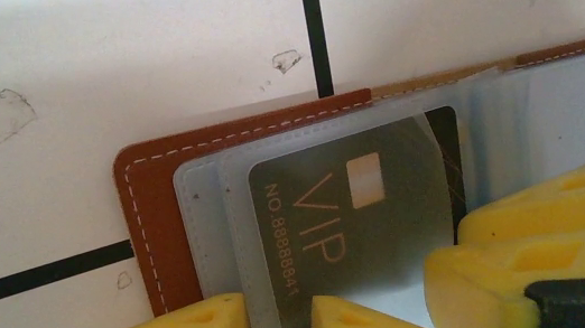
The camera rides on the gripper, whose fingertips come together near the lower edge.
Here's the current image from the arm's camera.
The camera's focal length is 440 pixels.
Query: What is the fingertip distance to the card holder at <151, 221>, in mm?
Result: 33
